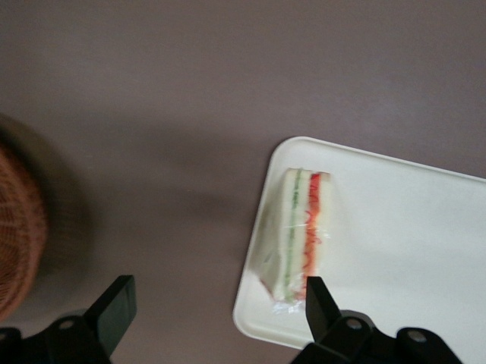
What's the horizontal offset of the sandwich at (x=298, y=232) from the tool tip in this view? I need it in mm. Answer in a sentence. The horizontal offset in the image from the tool tip to the sandwich at (x=298, y=232) is 62 mm right.
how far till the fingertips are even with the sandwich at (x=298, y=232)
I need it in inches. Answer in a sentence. In the pointing direction, the distance still to close between the jaws and the sandwich at (x=298, y=232) is 4.3 in.
